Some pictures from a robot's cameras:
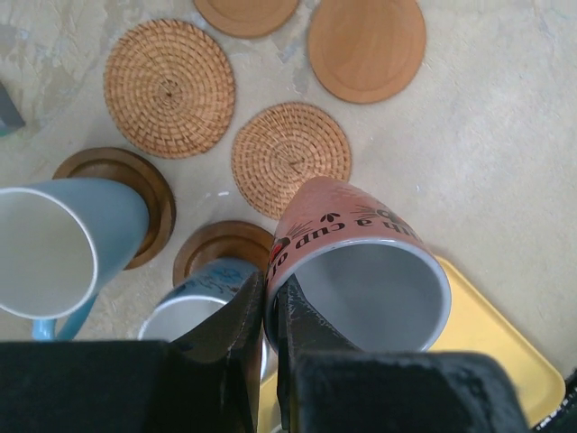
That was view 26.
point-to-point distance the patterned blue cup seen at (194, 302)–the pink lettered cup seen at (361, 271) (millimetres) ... 116
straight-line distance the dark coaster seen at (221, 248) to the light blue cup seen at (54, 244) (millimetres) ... 126
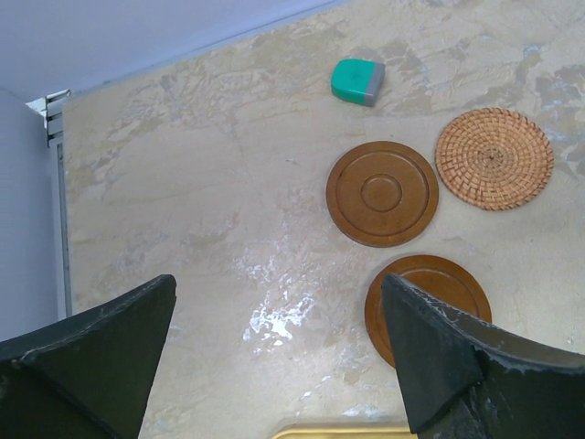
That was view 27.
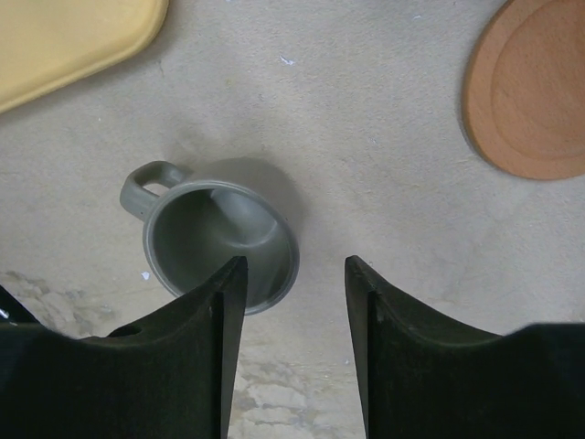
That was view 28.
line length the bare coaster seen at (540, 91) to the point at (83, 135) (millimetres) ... 223
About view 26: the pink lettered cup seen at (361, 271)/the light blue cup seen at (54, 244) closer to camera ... pink lettered cup
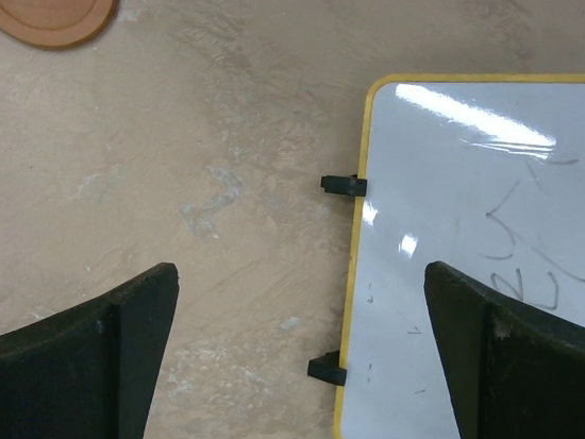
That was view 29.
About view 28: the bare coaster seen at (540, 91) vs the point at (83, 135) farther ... point at (83, 135)
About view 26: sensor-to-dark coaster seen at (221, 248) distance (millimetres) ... 309
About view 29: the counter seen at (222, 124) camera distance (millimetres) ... 319
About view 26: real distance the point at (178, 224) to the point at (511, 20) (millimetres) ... 316
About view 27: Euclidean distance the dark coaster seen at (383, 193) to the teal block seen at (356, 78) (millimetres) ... 128
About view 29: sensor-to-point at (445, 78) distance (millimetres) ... 289
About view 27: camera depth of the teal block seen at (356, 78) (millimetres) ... 378
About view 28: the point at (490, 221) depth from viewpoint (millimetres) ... 192
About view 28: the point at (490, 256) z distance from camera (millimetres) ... 201
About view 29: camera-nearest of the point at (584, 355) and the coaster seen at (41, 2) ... point at (584, 355)
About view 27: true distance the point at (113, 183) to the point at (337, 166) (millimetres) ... 268
